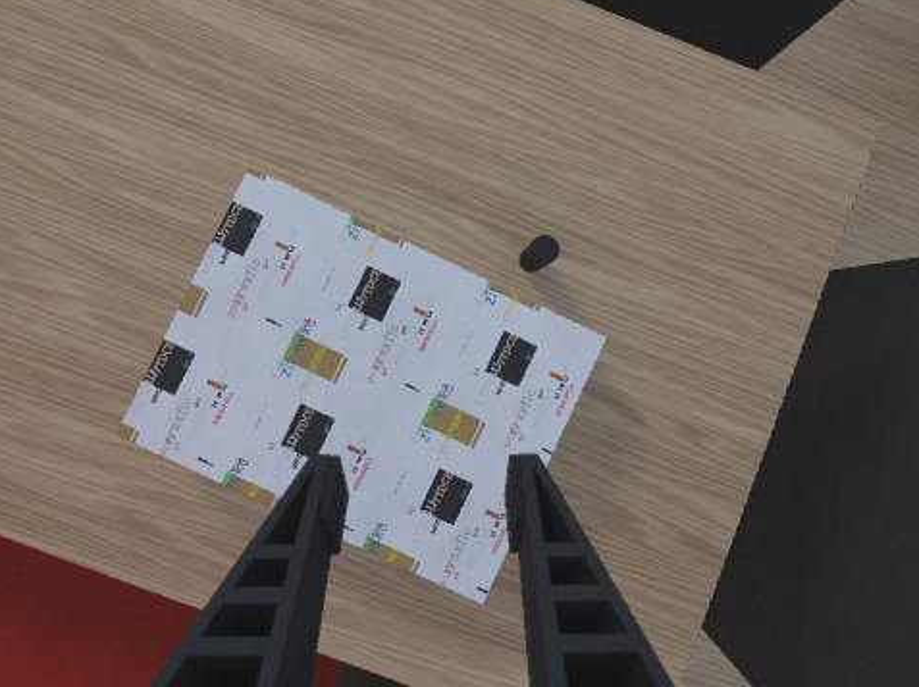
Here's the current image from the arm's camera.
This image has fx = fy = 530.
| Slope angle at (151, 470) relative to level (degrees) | 0 degrees |
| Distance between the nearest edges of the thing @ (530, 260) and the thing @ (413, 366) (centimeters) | 2.5 centimetres |
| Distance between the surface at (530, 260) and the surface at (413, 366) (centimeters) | 10.2 centimetres |
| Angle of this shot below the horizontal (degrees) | 87 degrees |
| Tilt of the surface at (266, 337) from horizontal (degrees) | 0 degrees |
